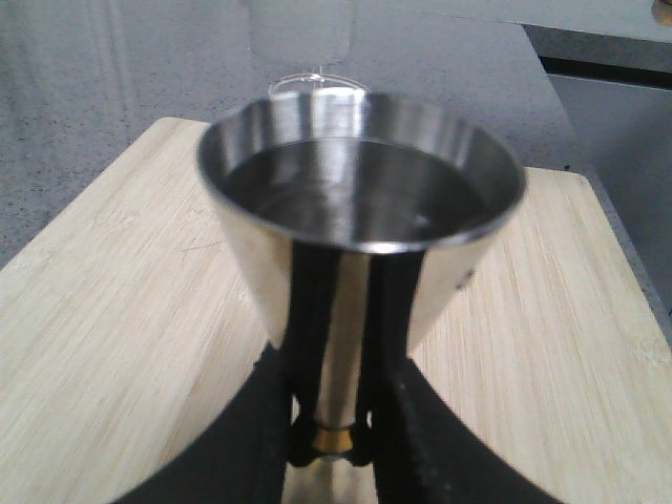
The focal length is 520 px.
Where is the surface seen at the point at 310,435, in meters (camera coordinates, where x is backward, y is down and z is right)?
(-0.078, 0.030, -0.004)

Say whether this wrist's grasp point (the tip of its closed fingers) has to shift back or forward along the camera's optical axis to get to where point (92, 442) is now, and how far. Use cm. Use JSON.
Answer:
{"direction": "forward", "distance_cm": 4.3}

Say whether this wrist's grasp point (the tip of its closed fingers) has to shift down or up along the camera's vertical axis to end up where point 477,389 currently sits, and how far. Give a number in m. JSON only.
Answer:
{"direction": "down", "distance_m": 0.024}

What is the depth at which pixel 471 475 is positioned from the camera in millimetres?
69

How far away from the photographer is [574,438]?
175mm

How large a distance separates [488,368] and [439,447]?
13.2 centimetres

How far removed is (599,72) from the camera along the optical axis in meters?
0.74

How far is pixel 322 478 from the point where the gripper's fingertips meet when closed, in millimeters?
48

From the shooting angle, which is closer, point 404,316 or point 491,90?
point 404,316

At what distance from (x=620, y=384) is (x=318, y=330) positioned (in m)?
0.17

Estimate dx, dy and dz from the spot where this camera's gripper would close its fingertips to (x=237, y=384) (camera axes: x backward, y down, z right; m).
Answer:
(-0.064, 0.020, -0.034)

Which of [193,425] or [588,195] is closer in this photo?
[193,425]

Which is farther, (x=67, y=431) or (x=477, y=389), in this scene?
(x=477, y=389)

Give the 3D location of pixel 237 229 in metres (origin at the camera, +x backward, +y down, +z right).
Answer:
(-0.073, 0.000, -0.014)

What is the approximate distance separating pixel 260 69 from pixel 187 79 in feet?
0.23

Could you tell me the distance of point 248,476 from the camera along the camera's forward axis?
0.07m

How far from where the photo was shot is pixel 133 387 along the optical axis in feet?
0.58

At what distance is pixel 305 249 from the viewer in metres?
0.07

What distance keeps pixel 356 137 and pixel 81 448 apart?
127 mm

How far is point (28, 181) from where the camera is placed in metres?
0.30

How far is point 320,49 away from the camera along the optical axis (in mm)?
544

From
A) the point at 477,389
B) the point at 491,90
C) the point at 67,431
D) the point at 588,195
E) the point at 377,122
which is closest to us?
the point at 377,122

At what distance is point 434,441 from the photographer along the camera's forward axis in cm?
7.5

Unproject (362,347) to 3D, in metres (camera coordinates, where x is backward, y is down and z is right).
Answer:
(-0.081, 0.018, 0.004)

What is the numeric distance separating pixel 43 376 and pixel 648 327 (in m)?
0.23

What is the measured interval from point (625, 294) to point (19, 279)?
260 mm

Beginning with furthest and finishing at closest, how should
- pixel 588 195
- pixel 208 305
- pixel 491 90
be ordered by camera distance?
pixel 491 90
pixel 588 195
pixel 208 305
